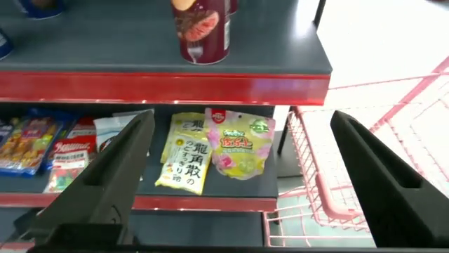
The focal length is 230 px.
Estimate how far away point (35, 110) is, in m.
0.776
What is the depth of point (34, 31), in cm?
36.5
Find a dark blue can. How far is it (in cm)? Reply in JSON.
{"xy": [35, 13], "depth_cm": 38.0}
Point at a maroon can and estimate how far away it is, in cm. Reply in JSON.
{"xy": [201, 15], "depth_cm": 24.1}
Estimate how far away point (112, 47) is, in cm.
32.9
